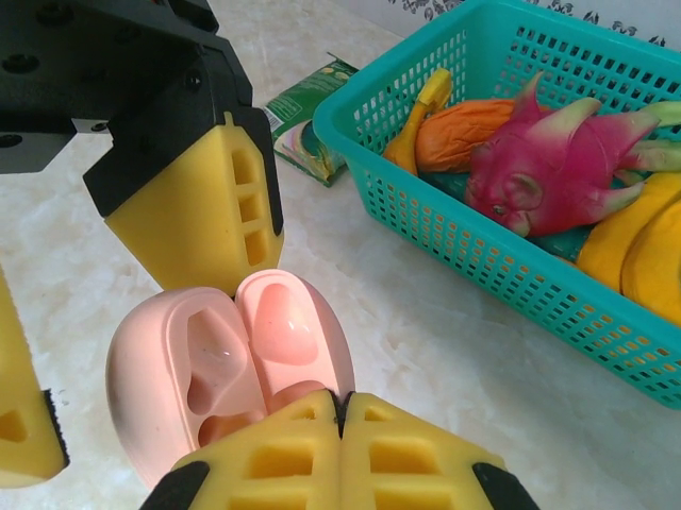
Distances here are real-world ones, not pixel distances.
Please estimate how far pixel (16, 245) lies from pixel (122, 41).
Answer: Around 35.6 cm
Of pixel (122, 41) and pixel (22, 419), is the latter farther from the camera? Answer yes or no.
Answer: No
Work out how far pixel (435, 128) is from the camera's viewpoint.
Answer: Around 35.8 cm
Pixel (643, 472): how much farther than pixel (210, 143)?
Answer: Around 14.9 cm
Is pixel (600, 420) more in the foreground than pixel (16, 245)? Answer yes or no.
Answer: Yes
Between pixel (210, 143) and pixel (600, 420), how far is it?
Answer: Around 30.5 cm
